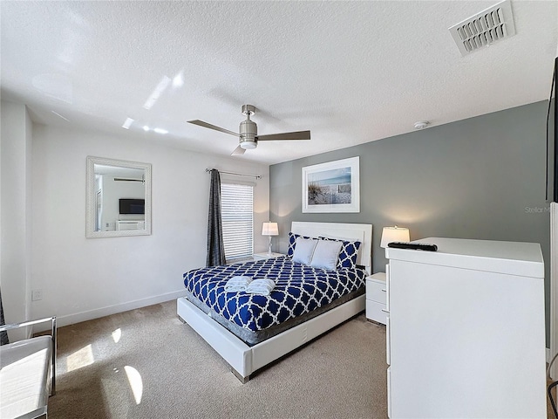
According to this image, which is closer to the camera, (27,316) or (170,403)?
(170,403)

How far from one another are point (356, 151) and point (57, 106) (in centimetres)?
385

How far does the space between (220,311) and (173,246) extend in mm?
2004

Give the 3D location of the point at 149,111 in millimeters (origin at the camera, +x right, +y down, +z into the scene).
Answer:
(-1392, -1055, 2531)

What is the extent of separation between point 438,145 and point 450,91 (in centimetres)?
103

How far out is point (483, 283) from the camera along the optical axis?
1032mm

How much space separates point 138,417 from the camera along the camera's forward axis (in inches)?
64.9

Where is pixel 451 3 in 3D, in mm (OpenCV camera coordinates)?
(906, -1085, 1239)

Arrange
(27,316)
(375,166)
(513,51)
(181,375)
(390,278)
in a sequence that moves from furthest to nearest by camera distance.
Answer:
1. (375,166)
2. (27,316)
3. (181,375)
4. (513,51)
5. (390,278)

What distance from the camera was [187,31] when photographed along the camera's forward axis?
142cm

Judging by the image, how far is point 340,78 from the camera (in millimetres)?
1916

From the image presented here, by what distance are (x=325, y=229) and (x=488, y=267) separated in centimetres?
319

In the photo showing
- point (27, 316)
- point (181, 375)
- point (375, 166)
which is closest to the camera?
point (181, 375)

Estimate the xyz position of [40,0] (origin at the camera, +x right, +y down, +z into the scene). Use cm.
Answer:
(-123, -107, 121)

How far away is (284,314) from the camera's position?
2268mm

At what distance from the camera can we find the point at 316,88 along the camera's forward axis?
2.09 m

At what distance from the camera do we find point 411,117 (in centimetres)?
274

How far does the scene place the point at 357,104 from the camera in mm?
2391

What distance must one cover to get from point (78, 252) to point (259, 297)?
8.63 ft

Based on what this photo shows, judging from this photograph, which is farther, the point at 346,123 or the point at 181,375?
the point at 346,123

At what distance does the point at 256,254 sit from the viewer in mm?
4914

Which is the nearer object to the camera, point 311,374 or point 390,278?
point 390,278

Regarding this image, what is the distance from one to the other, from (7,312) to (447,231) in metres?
4.87
